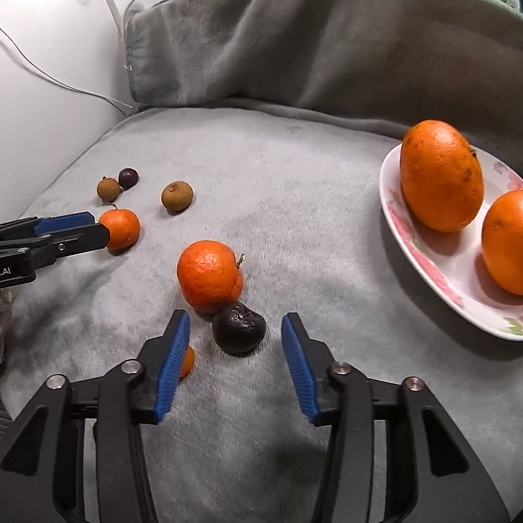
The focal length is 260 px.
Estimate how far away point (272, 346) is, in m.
0.129
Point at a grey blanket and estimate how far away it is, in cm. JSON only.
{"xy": [288, 191], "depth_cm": 19.7}
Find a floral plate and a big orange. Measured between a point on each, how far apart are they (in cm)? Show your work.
Floral plate: at (448, 261), depth: about 12.3 cm
Big orange: at (209, 274), depth: about 13.1 cm
Offset in the image plane: about 15.1 cm
Depth offset = 13.1 - 12.3 = 0.8 cm
Distance = sqrt(offset in the image plane^2 + depth offset^2) = sqrt(15.1^2 + 0.8^2) = 15.1 cm
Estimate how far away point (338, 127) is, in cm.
24.3
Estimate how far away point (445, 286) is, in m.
0.099
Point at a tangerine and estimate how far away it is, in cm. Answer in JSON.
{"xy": [122, 223], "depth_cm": 18.8}
